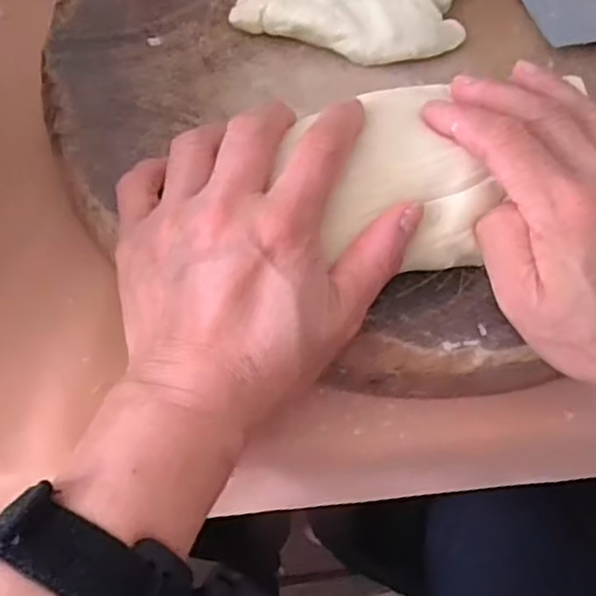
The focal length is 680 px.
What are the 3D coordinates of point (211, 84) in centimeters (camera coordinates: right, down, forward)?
(-4.3, -10.5, 33.9)

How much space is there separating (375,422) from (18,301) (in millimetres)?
167

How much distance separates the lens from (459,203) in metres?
0.276

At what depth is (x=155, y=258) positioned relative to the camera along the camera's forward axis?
0.253 m

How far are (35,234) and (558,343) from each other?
9.49 inches

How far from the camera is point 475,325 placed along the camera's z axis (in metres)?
0.278

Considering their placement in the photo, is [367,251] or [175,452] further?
[367,251]

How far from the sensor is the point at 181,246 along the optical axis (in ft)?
0.812

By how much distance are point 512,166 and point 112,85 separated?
0.635 feet

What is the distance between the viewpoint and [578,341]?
249mm

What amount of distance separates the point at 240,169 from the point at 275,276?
0.046 m

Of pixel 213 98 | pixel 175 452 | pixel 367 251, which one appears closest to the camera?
pixel 175 452

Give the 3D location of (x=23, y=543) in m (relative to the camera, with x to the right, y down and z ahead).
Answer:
(-0.079, 0.070, 0.194)

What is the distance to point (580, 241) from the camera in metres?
0.244

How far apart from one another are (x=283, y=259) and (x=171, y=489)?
8.6 cm

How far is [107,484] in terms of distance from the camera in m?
0.208

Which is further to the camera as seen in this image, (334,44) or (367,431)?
(334,44)

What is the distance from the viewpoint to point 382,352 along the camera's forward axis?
27.4 centimetres

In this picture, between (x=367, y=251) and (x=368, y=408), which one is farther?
(x=368, y=408)

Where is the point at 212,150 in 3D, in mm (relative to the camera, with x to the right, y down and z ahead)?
(-34, -58, 269)

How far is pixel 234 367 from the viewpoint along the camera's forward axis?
238 mm

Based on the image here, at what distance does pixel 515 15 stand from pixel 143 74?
201mm

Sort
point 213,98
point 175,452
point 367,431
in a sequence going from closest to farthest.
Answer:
point 175,452 → point 367,431 → point 213,98
